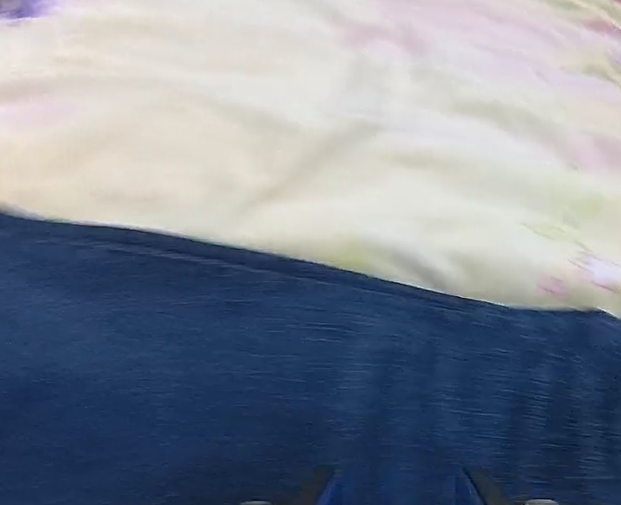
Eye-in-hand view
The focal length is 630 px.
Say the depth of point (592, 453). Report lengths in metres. Roughly 0.191 m
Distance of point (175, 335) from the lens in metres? Roughly 0.213 m
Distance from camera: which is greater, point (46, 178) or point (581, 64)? Point (581, 64)
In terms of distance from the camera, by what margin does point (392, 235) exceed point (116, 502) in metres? Roughly 0.090 m
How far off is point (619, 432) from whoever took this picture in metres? Roughly 0.197 m
